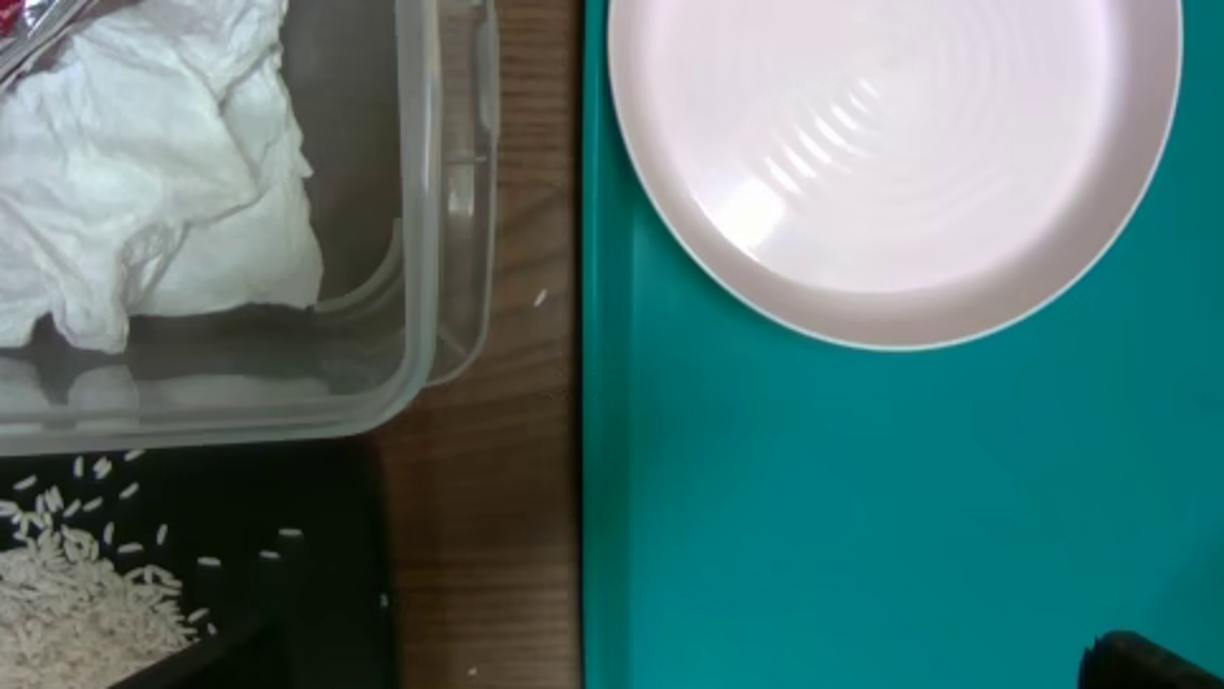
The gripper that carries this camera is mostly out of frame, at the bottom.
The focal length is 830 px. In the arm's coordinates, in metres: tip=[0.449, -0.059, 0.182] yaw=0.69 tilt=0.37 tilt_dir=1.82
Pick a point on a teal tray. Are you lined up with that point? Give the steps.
Teal tray: at (883, 523)
Going straight down, the gripper lands at: (598, 407)
Error right in the picture: about 0.102 m
Error up in the picture: about -0.046 m
Picture right, in the arm's axes = (cos(yaw), sin(yaw)) = (cos(0.69), sin(0.69)) = (0.771, 0.637)
Picture up, in the arm's axes = (-sin(yaw), cos(yaw)) = (-0.637, 0.771)
Move = error right * picture right + error up * picture up = 0.102 * (0.771, 0.637) + (-0.046) * (-0.637, 0.771) = (0.108, 0.030) m
New position = tip + move = (0.449, -0.059) + (0.108, 0.030) = (0.557, -0.029) m
Length of the move = sqrt(0.108^2 + 0.030^2) = 0.112 m
Lined up (within 0.02 m)? 0.112 >= 0.02, so no
